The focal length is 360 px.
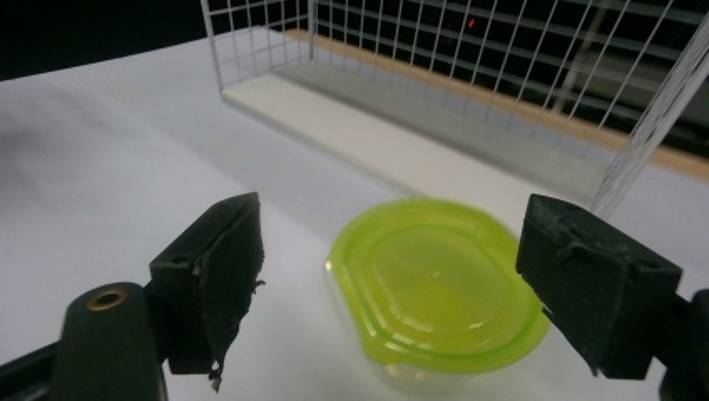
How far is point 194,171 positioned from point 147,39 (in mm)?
416

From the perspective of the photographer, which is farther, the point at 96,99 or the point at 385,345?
the point at 96,99

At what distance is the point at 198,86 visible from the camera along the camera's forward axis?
0.463m

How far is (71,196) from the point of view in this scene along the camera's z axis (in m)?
0.294

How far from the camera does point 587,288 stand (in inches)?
2.86

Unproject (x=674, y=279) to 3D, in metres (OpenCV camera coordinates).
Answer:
(0.056, 0.014, 0.063)

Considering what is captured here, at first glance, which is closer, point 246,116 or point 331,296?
point 331,296

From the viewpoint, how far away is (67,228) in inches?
10.50

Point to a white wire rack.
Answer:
[467, 92]

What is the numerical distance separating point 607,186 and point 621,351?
0.282 meters

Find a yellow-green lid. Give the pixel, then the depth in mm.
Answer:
(435, 291), 174 mm

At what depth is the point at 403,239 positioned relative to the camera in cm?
19.8

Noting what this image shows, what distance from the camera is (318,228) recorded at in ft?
0.931

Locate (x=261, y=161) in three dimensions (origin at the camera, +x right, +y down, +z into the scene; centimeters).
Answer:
(-8.7, -3.8, 34.6)

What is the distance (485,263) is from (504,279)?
12mm

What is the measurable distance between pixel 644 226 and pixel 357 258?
263 mm

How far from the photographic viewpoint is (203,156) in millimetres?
347

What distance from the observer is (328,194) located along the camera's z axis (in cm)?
31.5

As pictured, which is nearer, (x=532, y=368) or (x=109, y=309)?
(x=109, y=309)
